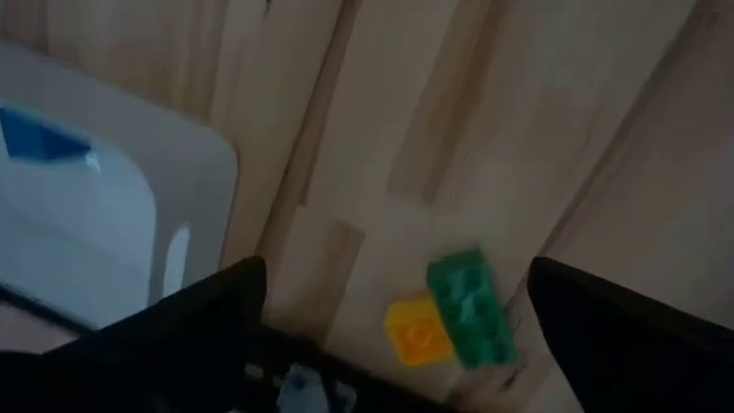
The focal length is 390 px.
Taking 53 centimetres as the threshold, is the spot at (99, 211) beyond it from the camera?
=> No
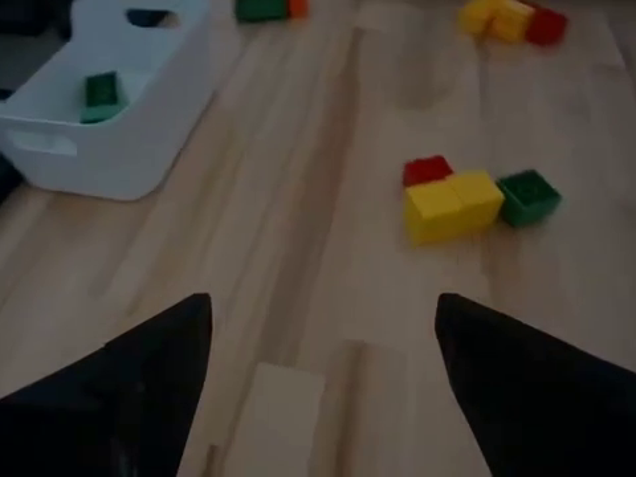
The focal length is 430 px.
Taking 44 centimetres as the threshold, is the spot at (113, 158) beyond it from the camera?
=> No
